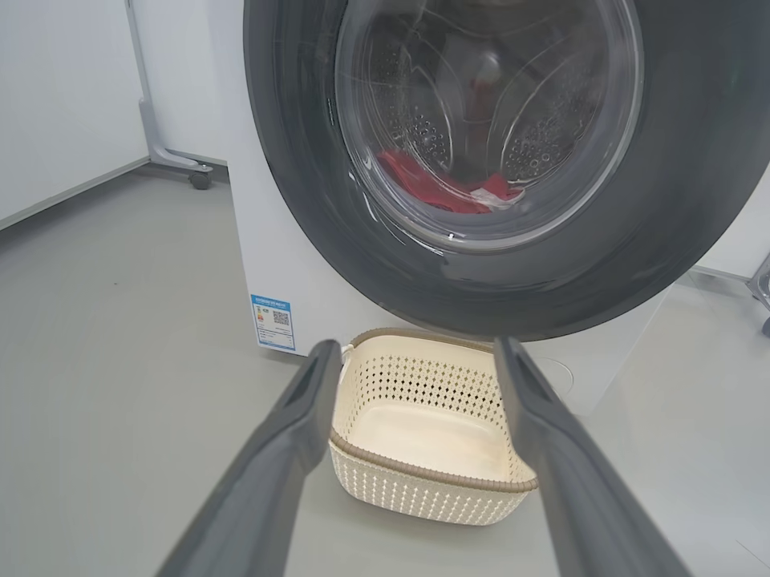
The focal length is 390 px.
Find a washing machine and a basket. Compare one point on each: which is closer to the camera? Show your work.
Washing machine: pixel (497, 159), depth ≈ 49.4 cm
Basket: pixel (440, 387), depth ≈ 61.4 cm
Comparison: 49.4 < 61.4
Answer: washing machine
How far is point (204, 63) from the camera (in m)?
0.973
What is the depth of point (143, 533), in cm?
44.0
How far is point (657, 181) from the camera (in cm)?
37.9
